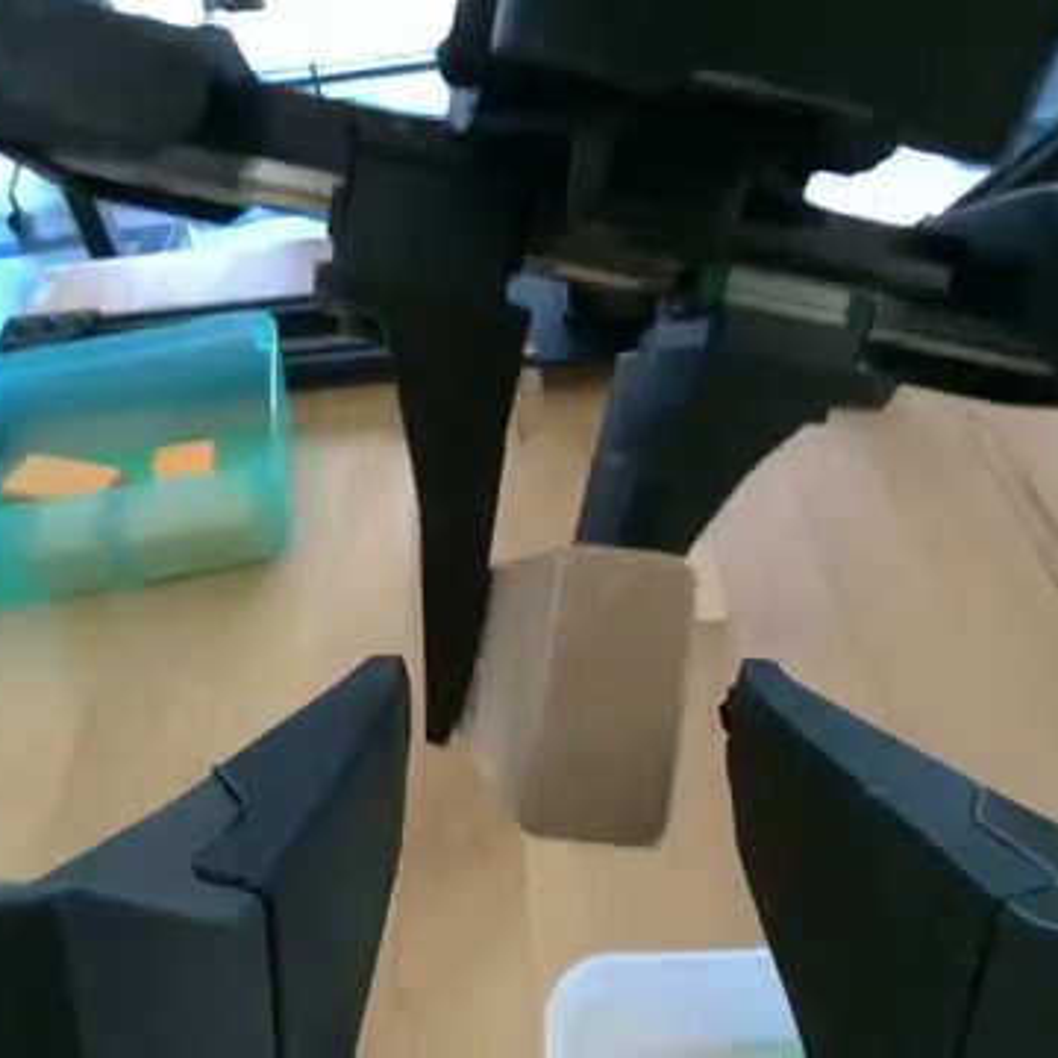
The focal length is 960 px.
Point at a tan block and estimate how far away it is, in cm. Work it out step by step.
Pixel: (574, 709)
Edge pixels: (558, 835), (592, 549)
Size in the image = sqrt((592 - 558)^2 + (835 - 549)^2) = 288 px
Physical size: about 3.1 cm
Distance = focal length * physical size / size in the image = 960 * 3.1 / 288 = 10.3 cm
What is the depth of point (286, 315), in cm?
58.7
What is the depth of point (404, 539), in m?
0.476
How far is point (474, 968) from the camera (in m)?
0.327
